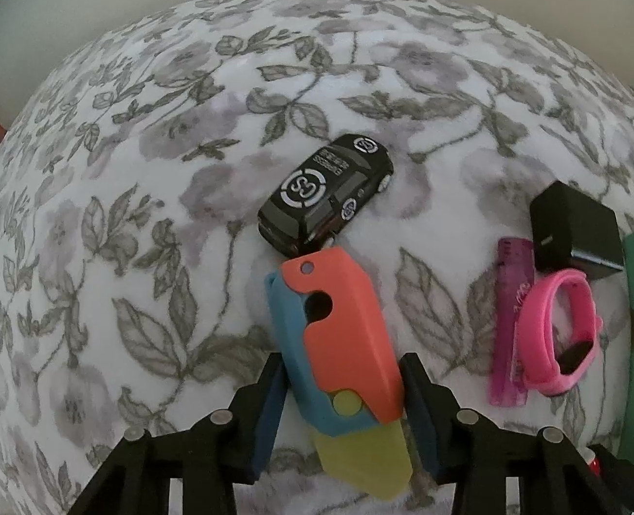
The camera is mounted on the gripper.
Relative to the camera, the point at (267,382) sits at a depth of 9.5 centimetres.
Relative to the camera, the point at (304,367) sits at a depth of 10.3 centimetres.
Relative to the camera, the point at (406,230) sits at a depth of 13.7 centimetres.
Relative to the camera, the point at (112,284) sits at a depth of 14.6 centimetres.
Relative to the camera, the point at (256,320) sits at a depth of 13.1 centimetres.
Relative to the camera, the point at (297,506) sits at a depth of 10.0 centimetres.
